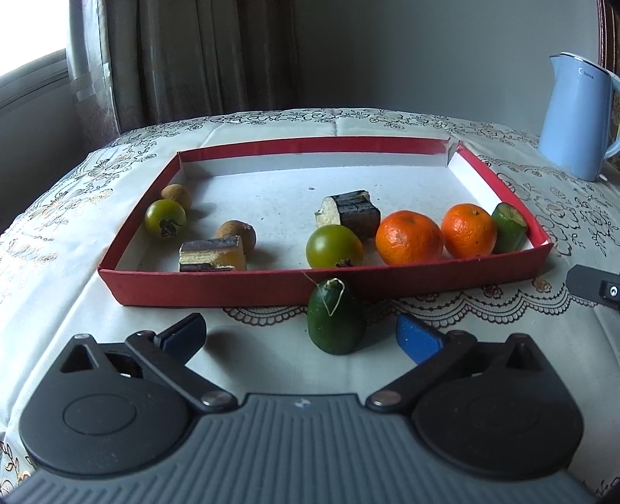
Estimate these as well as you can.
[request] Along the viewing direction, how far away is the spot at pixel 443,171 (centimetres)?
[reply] 29.6 centimetres
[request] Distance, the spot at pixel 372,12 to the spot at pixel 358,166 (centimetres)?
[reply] 98.5 centimetres
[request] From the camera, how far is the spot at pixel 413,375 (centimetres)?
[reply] 6.8 centimetres
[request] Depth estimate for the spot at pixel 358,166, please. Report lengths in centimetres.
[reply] 30.1 centimetres
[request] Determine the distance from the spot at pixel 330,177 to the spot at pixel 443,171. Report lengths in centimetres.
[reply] 13.6 centimetres
